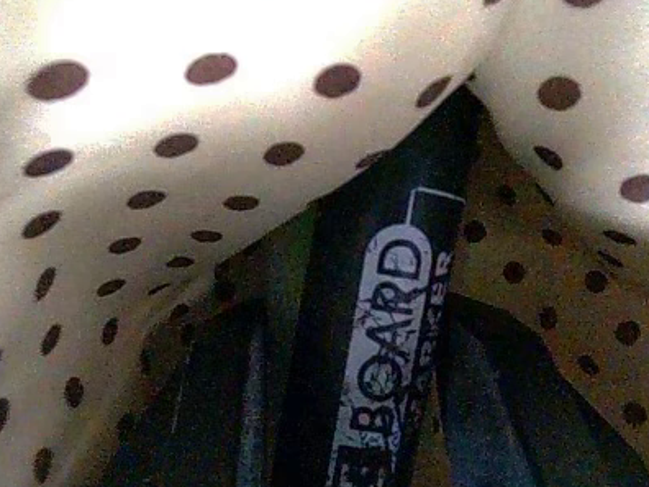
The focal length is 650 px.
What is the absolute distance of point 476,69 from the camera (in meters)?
0.072

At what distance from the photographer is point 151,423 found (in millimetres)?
68

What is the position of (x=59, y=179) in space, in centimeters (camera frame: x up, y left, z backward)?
(0.6, 2.5, -6.1)

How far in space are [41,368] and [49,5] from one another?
0.043m

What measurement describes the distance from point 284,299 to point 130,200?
2.9 centimetres

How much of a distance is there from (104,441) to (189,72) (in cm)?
5.9

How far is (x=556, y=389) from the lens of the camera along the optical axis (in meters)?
0.072

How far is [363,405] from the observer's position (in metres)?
0.085

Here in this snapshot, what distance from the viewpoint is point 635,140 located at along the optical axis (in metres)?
0.067

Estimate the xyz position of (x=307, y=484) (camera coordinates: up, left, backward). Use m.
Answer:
(-0.032, 0.002, -0.084)

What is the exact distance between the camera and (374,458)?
0.085m

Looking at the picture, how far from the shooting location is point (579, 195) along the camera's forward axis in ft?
0.254

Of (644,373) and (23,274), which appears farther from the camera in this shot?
(644,373)

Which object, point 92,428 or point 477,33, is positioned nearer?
point 477,33

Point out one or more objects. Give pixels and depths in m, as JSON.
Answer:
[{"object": "black whiteboard marker", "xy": [376, 377], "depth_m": 0.085}]

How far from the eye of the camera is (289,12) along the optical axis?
0.187 feet
